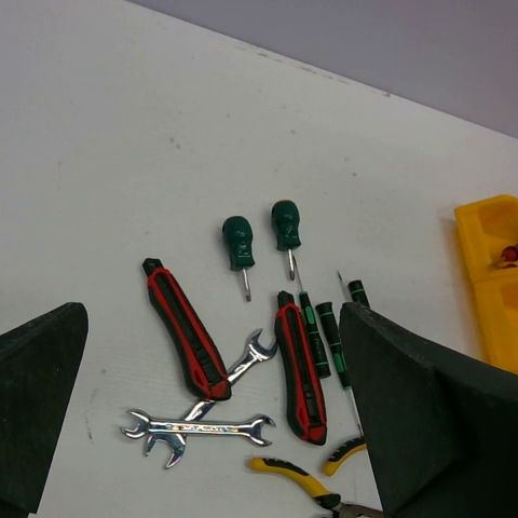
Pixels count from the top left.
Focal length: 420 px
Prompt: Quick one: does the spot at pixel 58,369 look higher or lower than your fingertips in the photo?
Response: In the photo, the spot at pixel 58,369 appears lower than the fingertips.

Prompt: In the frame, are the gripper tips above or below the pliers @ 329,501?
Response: The gripper tips appear above the pliers @ 329,501 in the frame.

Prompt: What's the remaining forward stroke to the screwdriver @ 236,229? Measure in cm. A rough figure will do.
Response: It's 24 cm.

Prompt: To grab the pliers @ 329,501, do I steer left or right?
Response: The answer is right.

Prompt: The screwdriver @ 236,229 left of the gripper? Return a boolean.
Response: false

